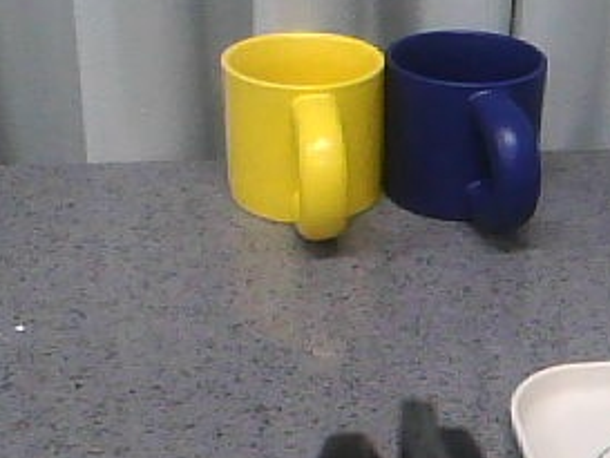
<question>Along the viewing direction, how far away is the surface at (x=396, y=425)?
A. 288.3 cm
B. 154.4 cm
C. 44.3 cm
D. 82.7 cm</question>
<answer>C</answer>
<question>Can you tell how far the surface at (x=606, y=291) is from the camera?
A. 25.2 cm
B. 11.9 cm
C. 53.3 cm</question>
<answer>C</answer>
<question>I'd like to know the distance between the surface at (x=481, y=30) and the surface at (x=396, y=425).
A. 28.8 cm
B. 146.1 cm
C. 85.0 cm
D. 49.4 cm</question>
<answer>A</answer>
